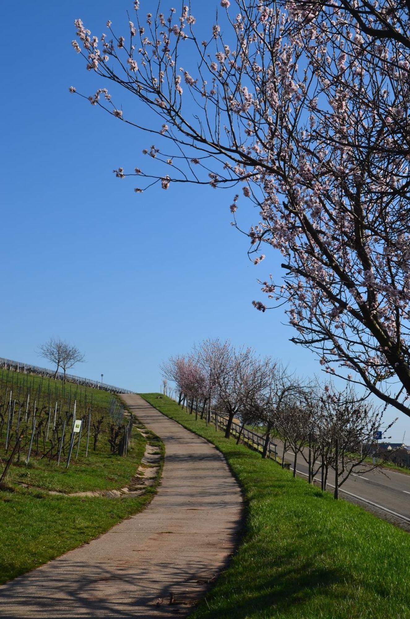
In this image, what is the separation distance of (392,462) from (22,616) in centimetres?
4822

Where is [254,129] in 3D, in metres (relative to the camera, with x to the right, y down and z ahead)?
(0.64, -2.32, 6.96)

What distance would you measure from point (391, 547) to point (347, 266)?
4.58 meters

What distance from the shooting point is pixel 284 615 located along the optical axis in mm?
5160

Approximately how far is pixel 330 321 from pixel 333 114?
250cm

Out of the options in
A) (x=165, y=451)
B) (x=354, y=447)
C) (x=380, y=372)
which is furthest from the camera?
(x=165, y=451)

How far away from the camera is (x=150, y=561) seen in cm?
812

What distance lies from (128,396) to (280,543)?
64.4 metres

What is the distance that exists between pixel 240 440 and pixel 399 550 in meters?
30.7

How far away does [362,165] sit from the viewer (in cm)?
582

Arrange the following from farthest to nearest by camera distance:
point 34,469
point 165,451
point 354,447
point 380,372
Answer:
point 165,451, point 354,447, point 34,469, point 380,372

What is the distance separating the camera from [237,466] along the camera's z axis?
2077cm

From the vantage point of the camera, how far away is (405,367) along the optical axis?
20.5 ft

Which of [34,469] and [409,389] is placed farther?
[34,469]

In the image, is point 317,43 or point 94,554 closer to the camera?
point 317,43

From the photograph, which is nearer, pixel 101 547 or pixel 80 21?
pixel 80 21

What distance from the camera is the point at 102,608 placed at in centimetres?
606

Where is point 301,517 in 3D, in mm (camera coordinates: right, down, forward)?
(1908, 4088, 10672)

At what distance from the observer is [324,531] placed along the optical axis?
9.09 m

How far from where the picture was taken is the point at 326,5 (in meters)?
5.26

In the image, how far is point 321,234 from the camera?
7.27 meters

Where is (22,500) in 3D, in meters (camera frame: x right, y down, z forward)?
(-3.86, 4.05, 11.48)

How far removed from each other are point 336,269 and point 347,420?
1217 centimetres
